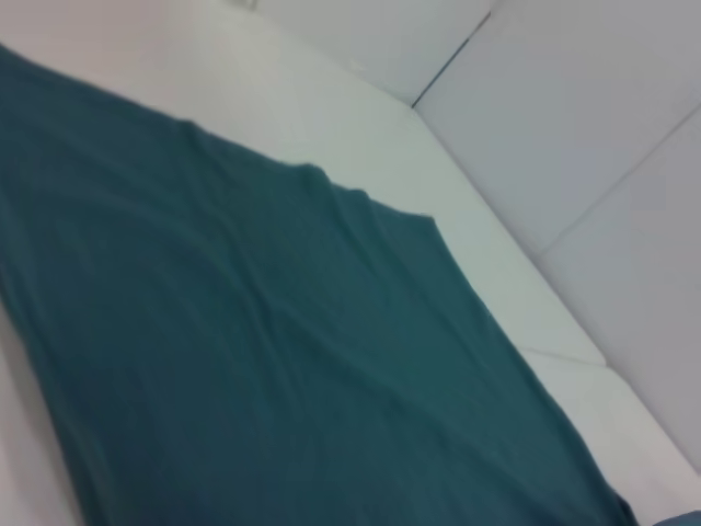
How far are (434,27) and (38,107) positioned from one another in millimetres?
815

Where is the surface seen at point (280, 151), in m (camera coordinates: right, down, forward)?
(-0.063, -0.117, 0.672)

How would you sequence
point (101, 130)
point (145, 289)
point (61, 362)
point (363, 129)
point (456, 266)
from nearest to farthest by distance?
1. point (61, 362)
2. point (145, 289)
3. point (101, 130)
4. point (456, 266)
5. point (363, 129)

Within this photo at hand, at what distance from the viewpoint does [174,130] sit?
545 millimetres

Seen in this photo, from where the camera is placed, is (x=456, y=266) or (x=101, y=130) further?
(x=456, y=266)

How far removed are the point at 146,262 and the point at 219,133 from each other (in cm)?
23.9

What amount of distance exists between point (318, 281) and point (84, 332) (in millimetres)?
227

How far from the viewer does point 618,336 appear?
92.0 cm

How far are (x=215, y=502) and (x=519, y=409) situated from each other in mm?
368

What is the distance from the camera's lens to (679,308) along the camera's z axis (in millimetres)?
874

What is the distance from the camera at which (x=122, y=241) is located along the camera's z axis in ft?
1.313

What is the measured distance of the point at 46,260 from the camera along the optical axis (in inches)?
13.73

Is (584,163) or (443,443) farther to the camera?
(584,163)

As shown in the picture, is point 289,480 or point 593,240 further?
point 593,240

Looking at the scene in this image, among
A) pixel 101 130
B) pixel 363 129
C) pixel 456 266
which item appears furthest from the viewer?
pixel 363 129

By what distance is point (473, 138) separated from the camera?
1136 mm

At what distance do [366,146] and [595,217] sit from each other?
0.357m

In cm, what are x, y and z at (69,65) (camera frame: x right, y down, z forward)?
(-20.9, -15.4, 51.4)

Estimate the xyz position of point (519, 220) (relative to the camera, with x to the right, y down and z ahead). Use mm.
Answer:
(277, -73, 1052)

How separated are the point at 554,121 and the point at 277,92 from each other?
0.475 m

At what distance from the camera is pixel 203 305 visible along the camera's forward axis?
409 mm

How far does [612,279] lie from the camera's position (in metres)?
0.940

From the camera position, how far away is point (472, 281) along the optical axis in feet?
2.570
